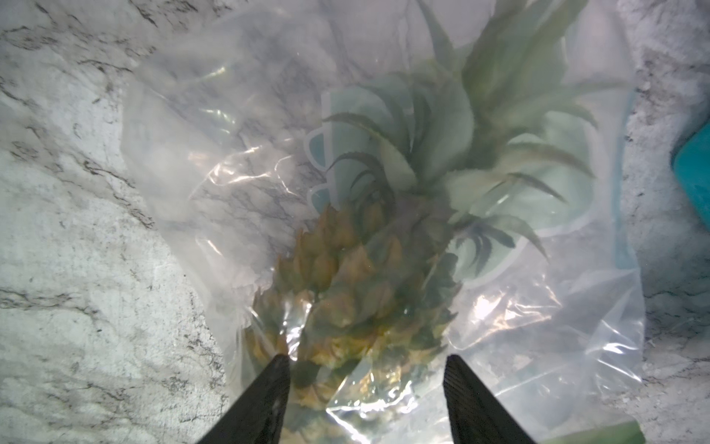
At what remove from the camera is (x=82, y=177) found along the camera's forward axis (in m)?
0.16

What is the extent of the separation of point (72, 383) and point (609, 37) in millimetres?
455

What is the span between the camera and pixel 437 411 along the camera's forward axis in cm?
22.6

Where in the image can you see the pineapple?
[345,299]

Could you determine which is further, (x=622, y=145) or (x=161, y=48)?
(x=622, y=145)

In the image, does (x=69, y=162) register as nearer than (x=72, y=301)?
Yes

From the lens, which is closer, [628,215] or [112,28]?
[112,28]

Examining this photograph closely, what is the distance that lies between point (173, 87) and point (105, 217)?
9.7 cm

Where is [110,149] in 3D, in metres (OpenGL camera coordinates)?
(-0.160, 0.045, -0.157)

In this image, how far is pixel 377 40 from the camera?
0.15 metres

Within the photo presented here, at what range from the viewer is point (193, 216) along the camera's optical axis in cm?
17.0

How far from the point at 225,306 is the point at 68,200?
11.8 centimetres

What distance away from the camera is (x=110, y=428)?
0.21m

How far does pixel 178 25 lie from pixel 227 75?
0.110ft

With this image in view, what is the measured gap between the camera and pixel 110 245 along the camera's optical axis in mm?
173

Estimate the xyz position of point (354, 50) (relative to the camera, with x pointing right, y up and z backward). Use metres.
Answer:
(-0.005, 0.099, -0.149)

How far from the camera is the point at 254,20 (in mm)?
143

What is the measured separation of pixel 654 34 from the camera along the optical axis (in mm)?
157
